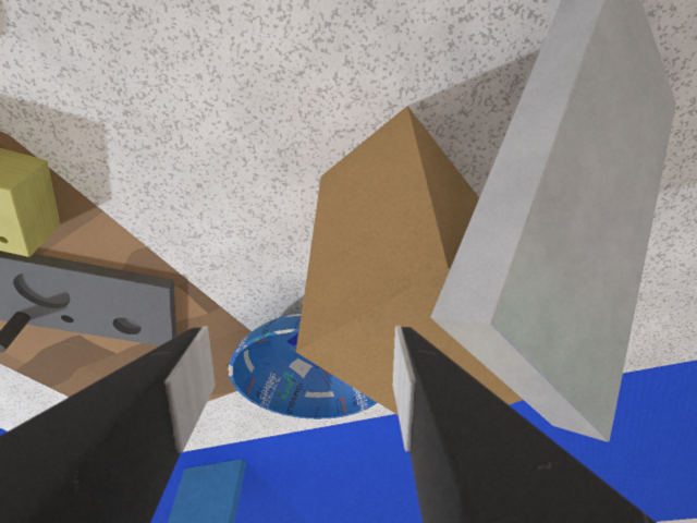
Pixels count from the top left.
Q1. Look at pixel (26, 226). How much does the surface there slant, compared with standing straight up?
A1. roughly 2°

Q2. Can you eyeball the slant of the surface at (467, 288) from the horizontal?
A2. roughly 90°

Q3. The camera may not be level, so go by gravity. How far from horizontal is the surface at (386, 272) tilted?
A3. roughly 90°

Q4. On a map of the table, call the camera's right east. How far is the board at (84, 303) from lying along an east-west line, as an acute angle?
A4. roughly 15°

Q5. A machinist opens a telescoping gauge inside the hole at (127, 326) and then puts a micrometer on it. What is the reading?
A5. roughly 2.5 centimeters

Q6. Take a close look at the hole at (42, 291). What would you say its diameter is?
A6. roughly 4.3 centimeters

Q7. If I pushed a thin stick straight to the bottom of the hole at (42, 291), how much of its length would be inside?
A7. roughly 0.5 centimeters

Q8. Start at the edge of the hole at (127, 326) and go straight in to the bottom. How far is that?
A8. roughly 0.7 centimeters

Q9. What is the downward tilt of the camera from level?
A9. roughly 48°

